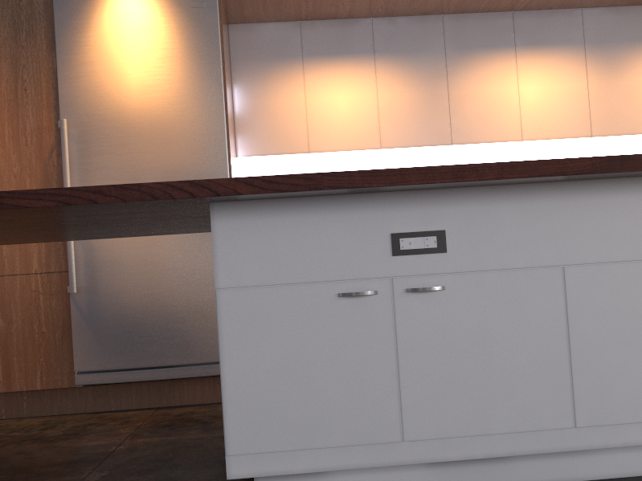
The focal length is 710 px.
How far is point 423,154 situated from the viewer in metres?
5.07

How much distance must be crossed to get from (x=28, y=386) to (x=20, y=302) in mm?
486

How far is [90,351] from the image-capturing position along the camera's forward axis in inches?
159

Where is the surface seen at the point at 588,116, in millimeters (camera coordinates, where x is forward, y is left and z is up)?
(4901, -1834, 847)

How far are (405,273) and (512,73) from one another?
3239 mm

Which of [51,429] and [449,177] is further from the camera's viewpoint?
[51,429]

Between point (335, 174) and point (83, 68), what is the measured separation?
107 inches

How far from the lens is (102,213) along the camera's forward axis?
216 cm

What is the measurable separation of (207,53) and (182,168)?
69 centimetres

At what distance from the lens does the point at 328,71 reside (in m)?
4.83

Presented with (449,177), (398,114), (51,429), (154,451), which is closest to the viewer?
(449,177)

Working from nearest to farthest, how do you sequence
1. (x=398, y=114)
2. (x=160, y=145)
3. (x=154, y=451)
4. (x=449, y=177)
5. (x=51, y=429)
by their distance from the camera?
(x=449, y=177) → (x=154, y=451) → (x=51, y=429) → (x=160, y=145) → (x=398, y=114)

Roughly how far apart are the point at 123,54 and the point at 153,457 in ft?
7.85

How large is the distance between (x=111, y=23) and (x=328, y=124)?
1.49m

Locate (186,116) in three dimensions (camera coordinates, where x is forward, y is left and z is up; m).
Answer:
(4.16, 0.78, 0.72)

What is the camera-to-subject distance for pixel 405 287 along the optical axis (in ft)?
6.86

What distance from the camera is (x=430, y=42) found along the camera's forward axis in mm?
4882

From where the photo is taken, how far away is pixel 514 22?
16.1ft

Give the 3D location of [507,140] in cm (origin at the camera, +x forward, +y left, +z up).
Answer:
(486, -127, 68)

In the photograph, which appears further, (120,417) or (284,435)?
(120,417)

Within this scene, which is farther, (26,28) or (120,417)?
(26,28)

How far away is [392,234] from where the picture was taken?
2096mm

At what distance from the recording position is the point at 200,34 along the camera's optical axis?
165 inches
